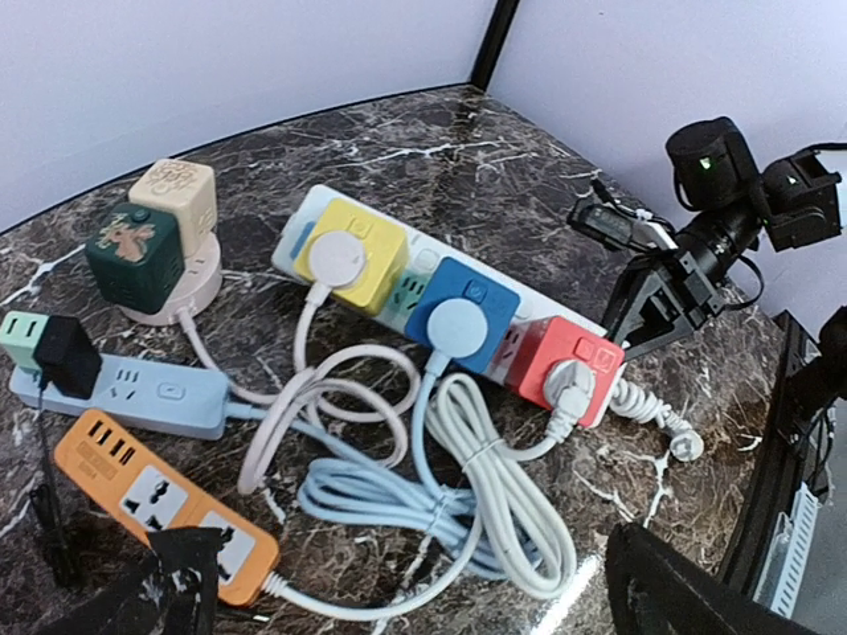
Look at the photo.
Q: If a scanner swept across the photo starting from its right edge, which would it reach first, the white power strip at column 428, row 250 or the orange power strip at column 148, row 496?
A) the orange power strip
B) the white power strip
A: B
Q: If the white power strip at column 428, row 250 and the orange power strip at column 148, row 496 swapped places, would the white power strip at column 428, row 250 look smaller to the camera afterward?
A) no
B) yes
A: A
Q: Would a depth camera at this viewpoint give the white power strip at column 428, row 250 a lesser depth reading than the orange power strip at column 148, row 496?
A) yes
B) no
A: B
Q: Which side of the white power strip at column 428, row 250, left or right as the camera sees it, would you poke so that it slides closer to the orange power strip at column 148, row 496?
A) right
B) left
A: A
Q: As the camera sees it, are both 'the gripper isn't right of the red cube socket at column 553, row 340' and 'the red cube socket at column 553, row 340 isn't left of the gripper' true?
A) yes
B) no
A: A
